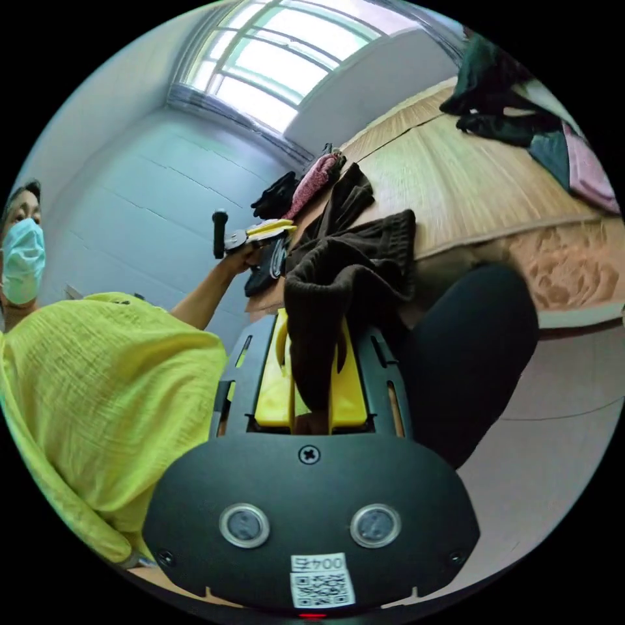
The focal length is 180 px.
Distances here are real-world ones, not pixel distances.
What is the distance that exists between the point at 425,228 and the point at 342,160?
1.168 metres

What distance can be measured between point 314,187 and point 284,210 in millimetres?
337

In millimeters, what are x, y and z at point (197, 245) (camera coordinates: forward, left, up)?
(1822, 1376, 882)

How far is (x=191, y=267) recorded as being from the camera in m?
1.775

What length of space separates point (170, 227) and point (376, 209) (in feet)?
7.722

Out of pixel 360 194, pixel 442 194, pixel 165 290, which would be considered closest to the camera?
pixel 442 194

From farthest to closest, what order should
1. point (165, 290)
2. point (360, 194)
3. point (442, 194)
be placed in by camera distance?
point (165, 290)
point (360, 194)
point (442, 194)

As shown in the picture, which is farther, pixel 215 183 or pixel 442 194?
pixel 215 183

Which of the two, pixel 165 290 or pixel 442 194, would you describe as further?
pixel 165 290

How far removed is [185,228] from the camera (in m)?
1.742

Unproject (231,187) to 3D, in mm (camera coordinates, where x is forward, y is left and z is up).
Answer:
(2053, 1169, 1883)

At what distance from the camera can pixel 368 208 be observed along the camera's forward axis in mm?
535

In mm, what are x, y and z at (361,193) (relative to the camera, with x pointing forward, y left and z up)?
(538, -162, 437)

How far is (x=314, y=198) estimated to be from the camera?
3.684 feet

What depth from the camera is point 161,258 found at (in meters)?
1.596

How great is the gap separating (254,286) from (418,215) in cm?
96.3

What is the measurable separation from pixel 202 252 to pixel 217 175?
1.288 m

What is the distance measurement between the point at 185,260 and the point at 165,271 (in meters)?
0.266

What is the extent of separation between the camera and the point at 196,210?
1.810m

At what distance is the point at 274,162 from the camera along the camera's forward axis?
7.916ft

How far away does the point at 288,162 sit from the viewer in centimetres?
249.5

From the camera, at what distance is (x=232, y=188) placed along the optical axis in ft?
6.770
